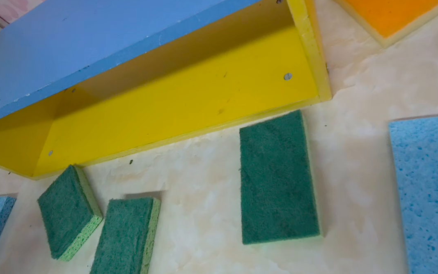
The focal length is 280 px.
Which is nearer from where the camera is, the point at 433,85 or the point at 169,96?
the point at 433,85

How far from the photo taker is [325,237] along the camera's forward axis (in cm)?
23.1

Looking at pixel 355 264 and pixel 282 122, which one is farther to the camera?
pixel 282 122

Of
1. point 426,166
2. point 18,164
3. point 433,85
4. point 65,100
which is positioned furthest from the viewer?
point 65,100

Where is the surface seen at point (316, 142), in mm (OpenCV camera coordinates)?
(99, 5, 272)

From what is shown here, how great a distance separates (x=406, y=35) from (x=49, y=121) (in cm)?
58.4

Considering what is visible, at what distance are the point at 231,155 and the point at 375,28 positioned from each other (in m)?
0.198

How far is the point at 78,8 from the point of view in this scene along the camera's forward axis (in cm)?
35.0

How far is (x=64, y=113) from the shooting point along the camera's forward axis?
21.30 inches

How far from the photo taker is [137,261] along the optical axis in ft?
0.979

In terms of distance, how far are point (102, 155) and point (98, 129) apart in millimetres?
57

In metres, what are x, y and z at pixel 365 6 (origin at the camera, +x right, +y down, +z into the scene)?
(0.161, -0.133, 0.290)

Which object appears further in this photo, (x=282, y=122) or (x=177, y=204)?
(x=177, y=204)

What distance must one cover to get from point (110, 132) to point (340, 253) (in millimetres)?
359

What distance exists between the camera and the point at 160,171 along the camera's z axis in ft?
1.204

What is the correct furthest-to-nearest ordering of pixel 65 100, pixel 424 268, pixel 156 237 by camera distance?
1. pixel 65 100
2. pixel 156 237
3. pixel 424 268

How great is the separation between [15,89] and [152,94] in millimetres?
162

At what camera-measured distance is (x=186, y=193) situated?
0.328 meters

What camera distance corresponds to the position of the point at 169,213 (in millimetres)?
329

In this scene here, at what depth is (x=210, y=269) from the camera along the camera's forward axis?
10.68 inches

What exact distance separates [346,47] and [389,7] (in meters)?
0.053

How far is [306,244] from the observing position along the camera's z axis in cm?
23.5

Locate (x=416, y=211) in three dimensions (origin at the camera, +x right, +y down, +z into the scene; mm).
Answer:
(145, 51, 192)
